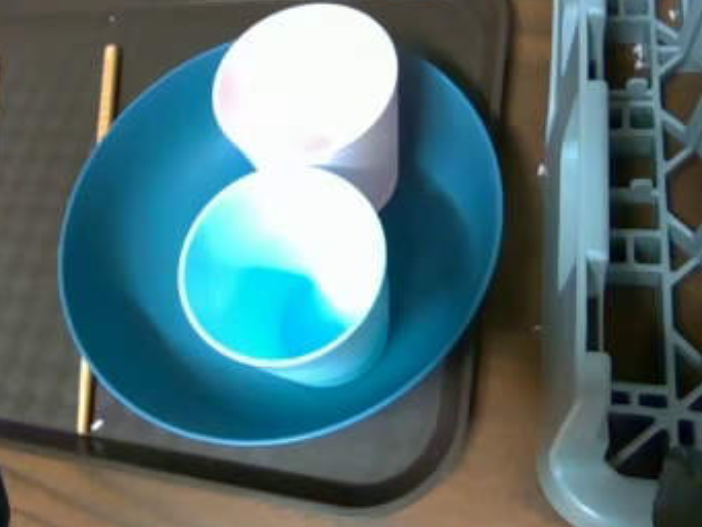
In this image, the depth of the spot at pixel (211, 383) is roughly 0.305 m.
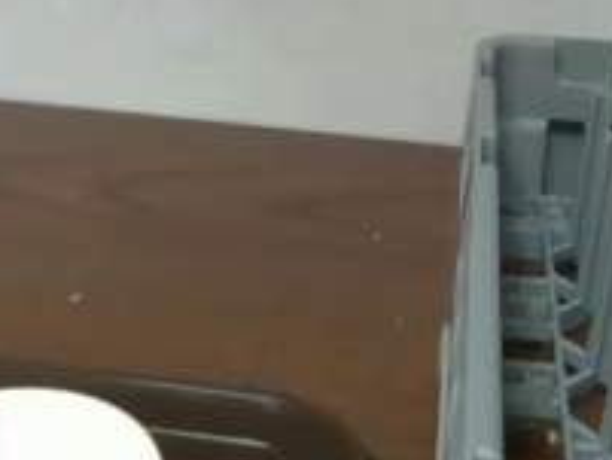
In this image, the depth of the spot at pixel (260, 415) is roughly 0.368 m.
